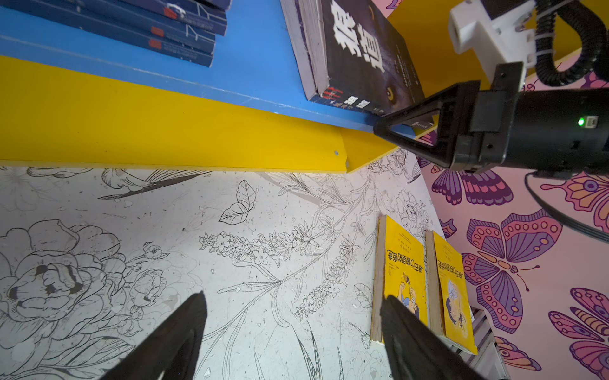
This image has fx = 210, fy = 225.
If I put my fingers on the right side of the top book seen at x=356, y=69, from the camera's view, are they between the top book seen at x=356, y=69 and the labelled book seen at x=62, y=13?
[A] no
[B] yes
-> [A]
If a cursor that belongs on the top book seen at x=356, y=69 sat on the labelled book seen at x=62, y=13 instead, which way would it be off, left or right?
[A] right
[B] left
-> [B]
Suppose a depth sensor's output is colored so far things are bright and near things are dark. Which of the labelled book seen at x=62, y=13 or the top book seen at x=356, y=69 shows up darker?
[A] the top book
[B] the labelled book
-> [B]
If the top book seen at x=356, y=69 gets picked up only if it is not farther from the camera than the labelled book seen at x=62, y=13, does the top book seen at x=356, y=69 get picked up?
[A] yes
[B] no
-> [B]
